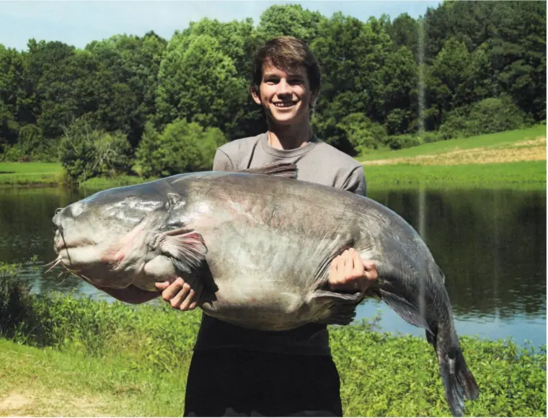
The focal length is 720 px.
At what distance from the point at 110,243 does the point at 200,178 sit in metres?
0.42

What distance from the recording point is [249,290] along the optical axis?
2.54m

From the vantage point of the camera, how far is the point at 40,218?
103 feet

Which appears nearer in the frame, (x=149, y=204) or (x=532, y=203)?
(x=149, y=204)

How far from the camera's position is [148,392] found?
758 cm

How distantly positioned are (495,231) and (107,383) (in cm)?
2370

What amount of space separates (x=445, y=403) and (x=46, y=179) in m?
39.4

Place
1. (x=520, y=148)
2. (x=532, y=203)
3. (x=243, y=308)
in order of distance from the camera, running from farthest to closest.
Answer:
(x=520, y=148) → (x=532, y=203) → (x=243, y=308)

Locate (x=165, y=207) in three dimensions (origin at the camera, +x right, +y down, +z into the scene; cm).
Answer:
(-40, 0, 263)

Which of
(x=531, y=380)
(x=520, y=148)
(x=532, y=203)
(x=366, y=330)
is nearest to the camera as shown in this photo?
(x=531, y=380)

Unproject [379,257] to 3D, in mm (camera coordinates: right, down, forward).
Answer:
(398, 183, 2713)

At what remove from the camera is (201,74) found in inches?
2239

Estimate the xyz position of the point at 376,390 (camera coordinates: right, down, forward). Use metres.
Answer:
(1.15, 2.04, 8.09)

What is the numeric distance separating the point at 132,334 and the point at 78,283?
845cm

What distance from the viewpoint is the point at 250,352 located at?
278 centimetres

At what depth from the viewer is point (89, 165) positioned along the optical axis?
4234cm

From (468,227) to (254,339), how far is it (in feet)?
92.7

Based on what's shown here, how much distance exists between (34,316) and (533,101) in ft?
166

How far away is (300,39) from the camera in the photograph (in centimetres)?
302

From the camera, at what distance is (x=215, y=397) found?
277 centimetres

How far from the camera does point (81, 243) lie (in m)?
2.55

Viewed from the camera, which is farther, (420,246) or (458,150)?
(458,150)
